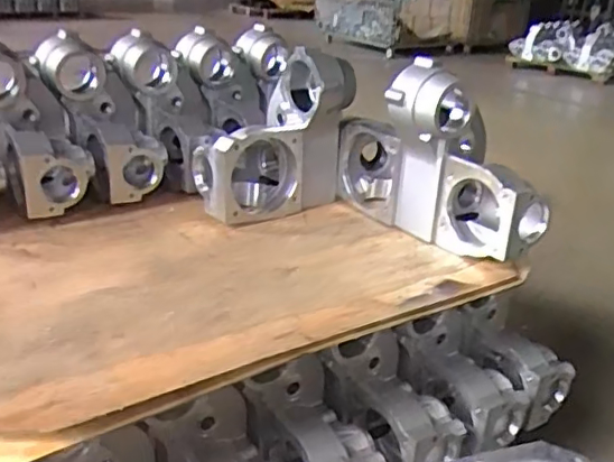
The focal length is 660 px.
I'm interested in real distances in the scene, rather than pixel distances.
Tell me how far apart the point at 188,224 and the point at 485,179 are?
1.984ft

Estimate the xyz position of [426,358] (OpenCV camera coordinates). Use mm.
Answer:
(224, 238, 1230)

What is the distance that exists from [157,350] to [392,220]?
1.958ft

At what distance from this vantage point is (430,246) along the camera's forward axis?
123.4 centimetres

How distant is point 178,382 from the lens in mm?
809

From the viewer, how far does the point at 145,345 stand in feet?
3.021

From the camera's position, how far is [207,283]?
111.4 centimetres

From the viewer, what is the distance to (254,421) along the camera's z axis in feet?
3.564

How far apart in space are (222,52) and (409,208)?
0.555 m

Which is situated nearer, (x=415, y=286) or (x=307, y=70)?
(x=415, y=286)

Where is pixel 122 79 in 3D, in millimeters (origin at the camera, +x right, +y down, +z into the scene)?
(-431, -355, 1536)

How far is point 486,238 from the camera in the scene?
1212 mm

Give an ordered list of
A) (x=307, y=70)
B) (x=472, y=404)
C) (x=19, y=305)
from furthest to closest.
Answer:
(x=307, y=70) → (x=472, y=404) → (x=19, y=305)

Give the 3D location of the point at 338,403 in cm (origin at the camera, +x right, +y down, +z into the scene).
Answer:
(5.5, 29.8, 113.9)

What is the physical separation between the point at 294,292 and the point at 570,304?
3.452 ft

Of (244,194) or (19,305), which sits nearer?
(19,305)

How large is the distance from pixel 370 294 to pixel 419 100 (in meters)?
0.341

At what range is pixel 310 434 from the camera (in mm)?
1053

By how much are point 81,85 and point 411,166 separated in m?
0.783

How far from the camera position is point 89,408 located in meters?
0.773

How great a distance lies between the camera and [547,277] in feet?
6.068

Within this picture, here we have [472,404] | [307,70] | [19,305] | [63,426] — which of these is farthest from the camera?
[307,70]

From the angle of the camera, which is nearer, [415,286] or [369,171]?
[415,286]
